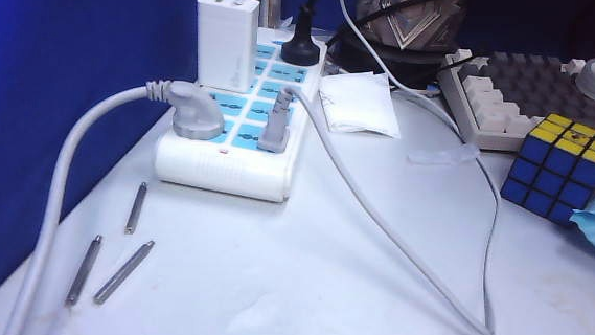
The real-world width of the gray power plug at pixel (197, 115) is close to 3.2 centimeters.
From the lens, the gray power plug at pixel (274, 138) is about 33.6 centimeters away.
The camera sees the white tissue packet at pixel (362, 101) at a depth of 47.4 centimeters.
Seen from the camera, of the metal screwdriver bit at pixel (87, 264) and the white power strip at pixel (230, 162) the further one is the white power strip.
